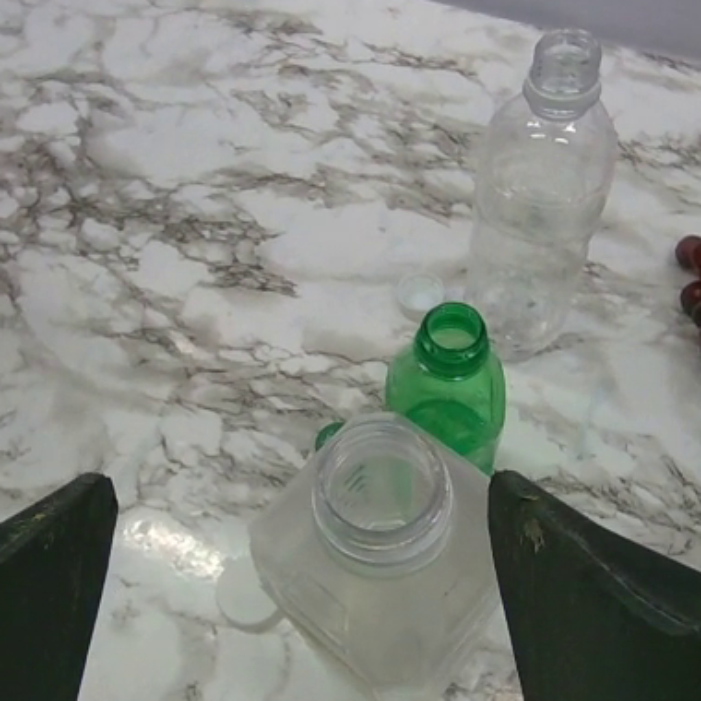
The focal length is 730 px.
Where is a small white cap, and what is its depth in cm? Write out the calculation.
Location: (246, 605)
Opposite edges: (224, 565), (261, 630)
Apparent span = sqrt((261 - 224)**2 + (630 - 565)**2) = 75 px
Physical span ~ 4.3 cm
Distance from the camera = focal length * physical span / apparent span = 730 * 4.3 / 75 = 41.9 cm
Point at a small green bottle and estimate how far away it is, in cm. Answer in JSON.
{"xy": [447, 384], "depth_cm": 30.9}
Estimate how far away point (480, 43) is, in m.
0.60
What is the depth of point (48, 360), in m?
0.50
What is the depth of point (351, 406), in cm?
46.0
